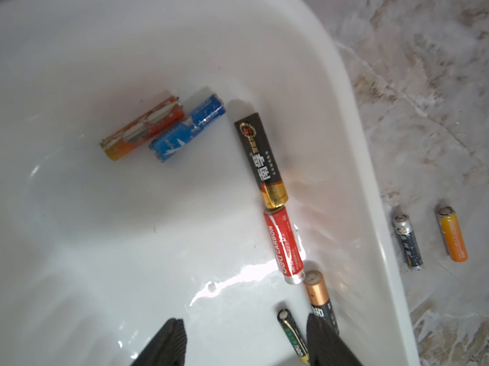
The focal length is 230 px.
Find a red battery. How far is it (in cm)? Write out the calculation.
Position in the image: (278, 223)
Edge pixels: (274, 208), (295, 284)
Apparent span = sqrt((295 - 274)^2 + (284 - 208)^2) = 79 px
Actual span: about 5.1 cm
Distance = focal length * actual span / apparent span = 230 * 5.1 / 79 = 14.8 cm
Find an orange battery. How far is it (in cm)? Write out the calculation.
Position in the image: (447, 216)
Edge pixels: (444, 207), (459, 262)
Apparent span = sqrt((459 - 444)^2 + (262 - 207)^2) = 57 px
Actual span: about 4.3 cm
Distance = focal length * actual span / apparent span = 230 * 4.3 / 57 = 17.4 cm
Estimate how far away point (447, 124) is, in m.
0.154
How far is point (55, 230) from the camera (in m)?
0.124
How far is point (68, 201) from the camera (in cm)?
12.2
